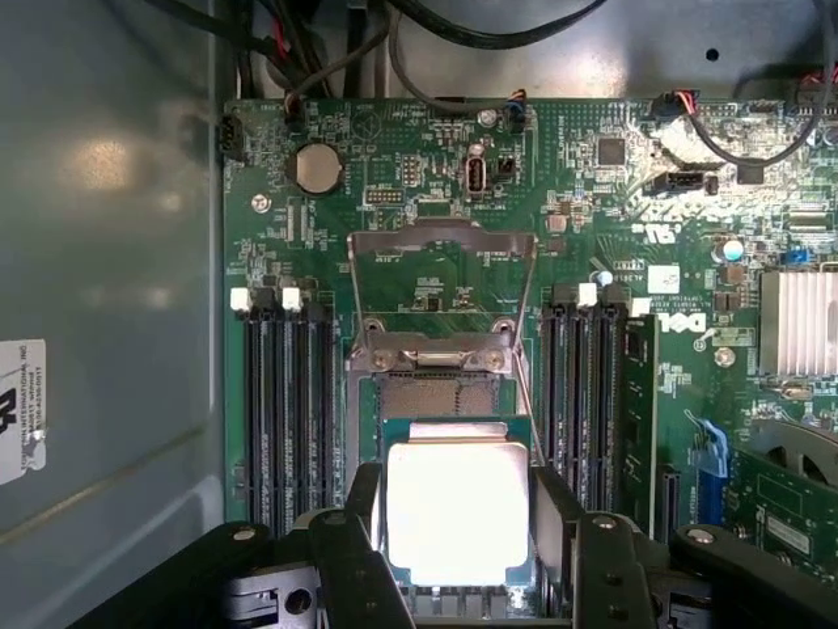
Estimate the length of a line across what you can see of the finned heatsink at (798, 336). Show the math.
Real size ≈ 4.2 cm
Edge pixels: (798, 271), (798, 376)
Size in pixels = 376 − 271 = 105 px
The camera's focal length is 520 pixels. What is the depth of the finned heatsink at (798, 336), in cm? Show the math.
Distance = focal length × real size / size in pixels = 520 × 4.2 / 105 = 20.8 cm
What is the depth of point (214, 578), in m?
0.09
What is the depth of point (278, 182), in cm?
21.8
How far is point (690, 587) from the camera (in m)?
0.09
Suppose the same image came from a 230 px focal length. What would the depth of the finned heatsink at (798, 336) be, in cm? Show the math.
Distance = focal length × real size / size in pixels = 230 × 4.2 / 105 = 9.2 cm
